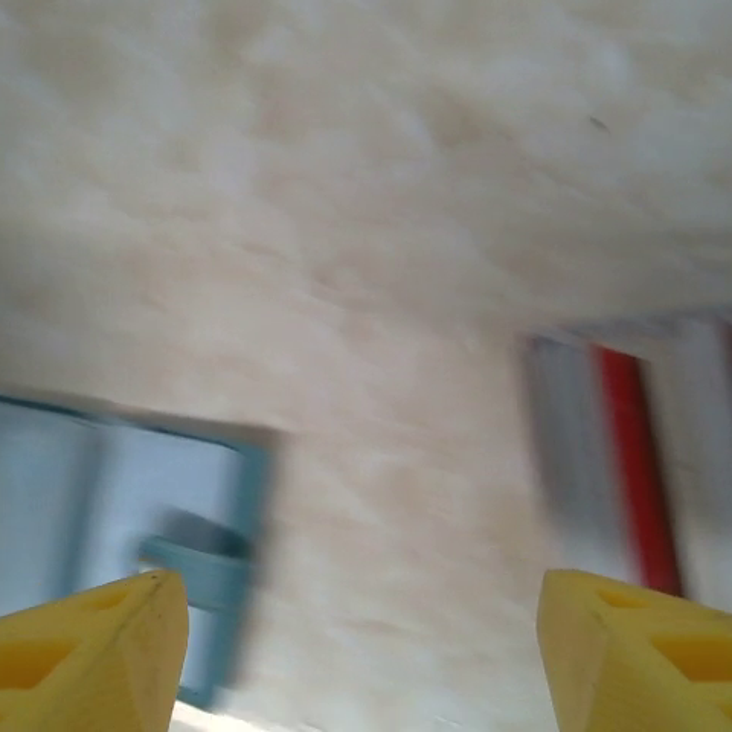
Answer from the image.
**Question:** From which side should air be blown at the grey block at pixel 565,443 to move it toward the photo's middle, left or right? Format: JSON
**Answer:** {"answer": "right"}

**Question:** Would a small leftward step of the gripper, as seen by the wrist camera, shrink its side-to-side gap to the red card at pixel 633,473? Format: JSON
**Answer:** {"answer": "no"}

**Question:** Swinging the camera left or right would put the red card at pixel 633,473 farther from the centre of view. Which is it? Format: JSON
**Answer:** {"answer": "left"}

